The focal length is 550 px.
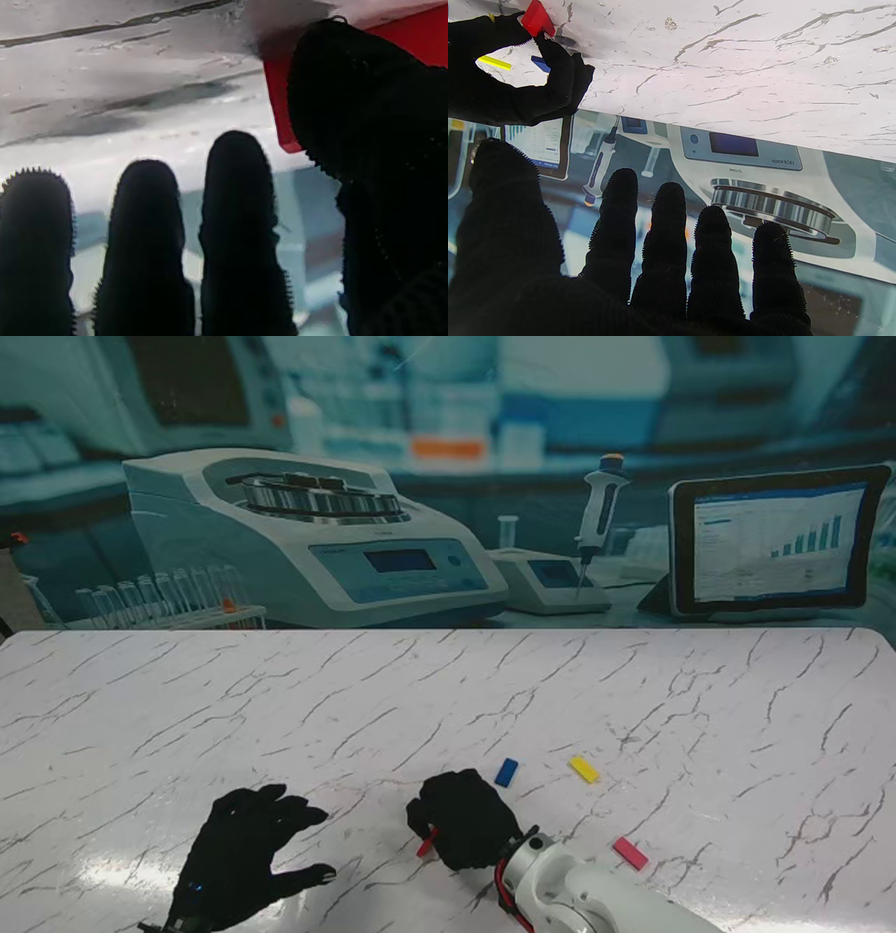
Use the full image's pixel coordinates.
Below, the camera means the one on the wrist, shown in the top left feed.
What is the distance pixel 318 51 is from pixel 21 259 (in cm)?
7.0

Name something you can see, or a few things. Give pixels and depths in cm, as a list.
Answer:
- red domino [446, 34]: 9.0 cm

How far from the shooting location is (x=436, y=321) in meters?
0.04

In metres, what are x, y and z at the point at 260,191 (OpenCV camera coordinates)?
(0.008, 0.005, 0.118)

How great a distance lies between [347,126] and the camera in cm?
6.8

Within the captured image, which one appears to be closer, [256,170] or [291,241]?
[256,170]

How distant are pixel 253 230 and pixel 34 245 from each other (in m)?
0.04

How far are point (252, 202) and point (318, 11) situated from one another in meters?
0.05

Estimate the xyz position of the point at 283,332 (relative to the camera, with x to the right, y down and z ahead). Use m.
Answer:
(0.012, 0.030, 0.106)

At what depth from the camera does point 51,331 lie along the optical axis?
106 mm

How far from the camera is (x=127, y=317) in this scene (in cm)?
10.5

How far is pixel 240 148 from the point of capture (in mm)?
121

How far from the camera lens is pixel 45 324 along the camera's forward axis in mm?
106

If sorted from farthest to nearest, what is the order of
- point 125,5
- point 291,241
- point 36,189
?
point 291,241 → point 36,189 → point 125,5

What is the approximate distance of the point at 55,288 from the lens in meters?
0.11

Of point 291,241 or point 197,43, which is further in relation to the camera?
point 291,241

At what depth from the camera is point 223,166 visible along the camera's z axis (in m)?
0.12
